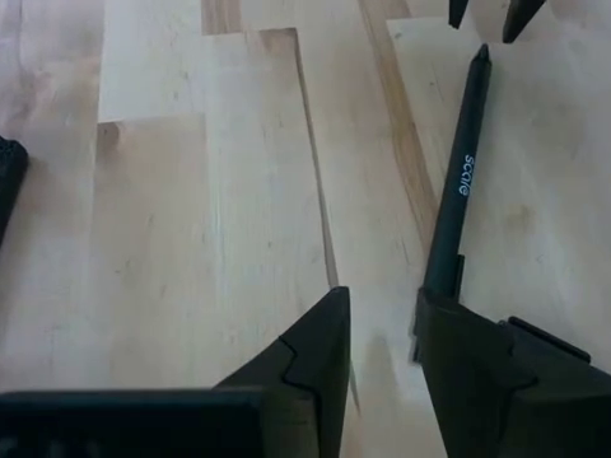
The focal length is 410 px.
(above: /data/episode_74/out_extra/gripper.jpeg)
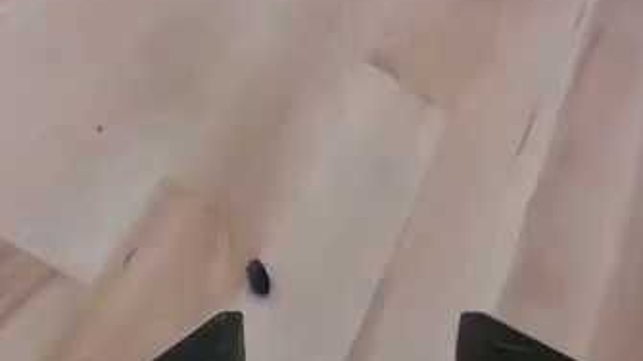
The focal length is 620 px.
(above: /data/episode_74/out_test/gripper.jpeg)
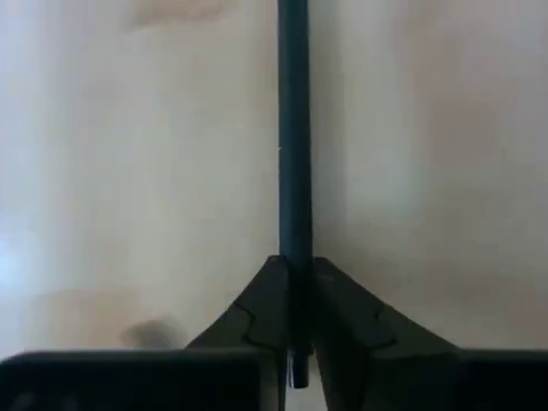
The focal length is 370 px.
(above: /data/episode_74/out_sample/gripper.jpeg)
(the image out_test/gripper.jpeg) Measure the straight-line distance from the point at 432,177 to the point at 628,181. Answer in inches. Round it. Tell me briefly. The distance is about 4 inches.
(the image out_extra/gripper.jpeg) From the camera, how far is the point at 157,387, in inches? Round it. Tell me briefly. The camera is 6 inches from the point at 157,387.
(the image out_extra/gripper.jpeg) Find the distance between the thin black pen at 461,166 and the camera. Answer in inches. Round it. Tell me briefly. Roughly 6 inches from the viewpoint.
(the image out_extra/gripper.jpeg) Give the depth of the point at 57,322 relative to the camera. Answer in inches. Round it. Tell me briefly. The camera is 6 inches from the point at 57,322.
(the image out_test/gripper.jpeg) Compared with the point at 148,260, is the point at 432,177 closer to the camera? no
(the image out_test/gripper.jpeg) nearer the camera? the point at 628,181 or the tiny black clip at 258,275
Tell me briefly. The tiny black clip at 258,275 is closer to the camera.
